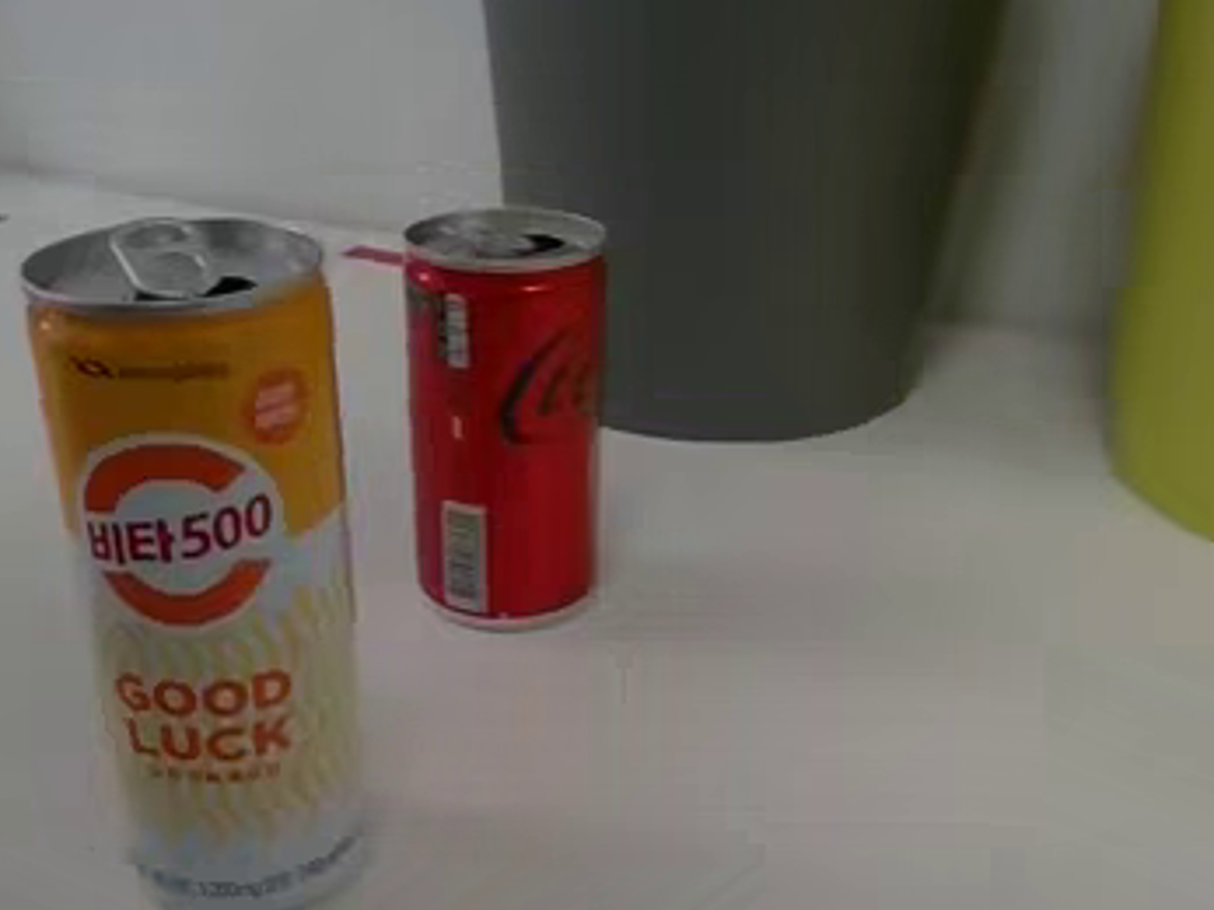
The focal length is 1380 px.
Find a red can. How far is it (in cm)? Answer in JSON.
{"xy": [505, 414], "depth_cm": 34.8}
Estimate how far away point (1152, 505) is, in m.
0.447
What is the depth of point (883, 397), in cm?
51.3
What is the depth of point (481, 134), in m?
0.712
